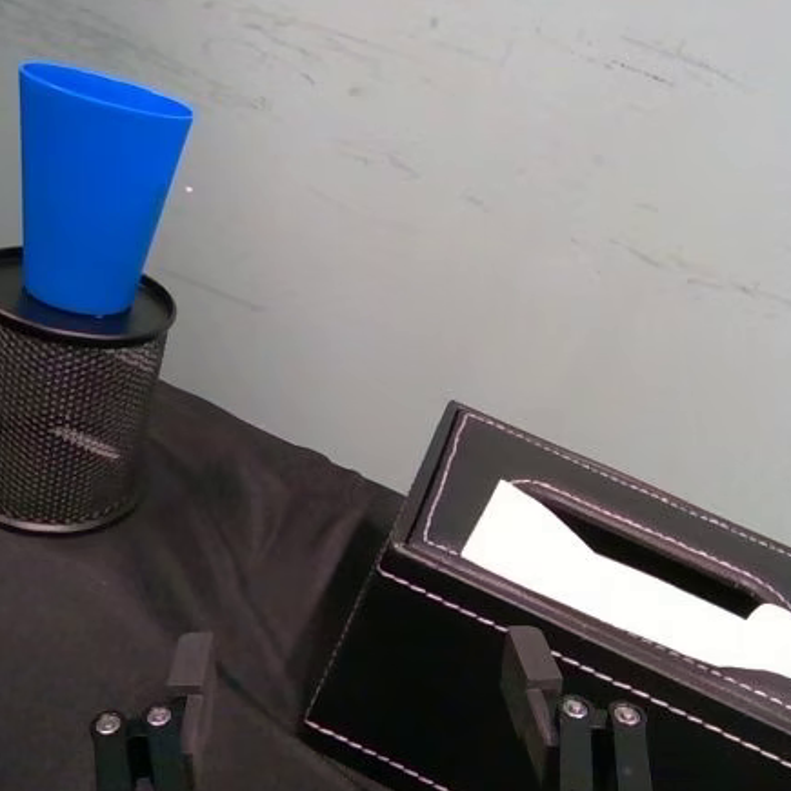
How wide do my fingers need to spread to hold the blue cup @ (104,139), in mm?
roughly 51 millimeters

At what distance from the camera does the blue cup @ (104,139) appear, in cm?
roughly 24.2 centimeters

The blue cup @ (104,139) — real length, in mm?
roughly 95 millimeters

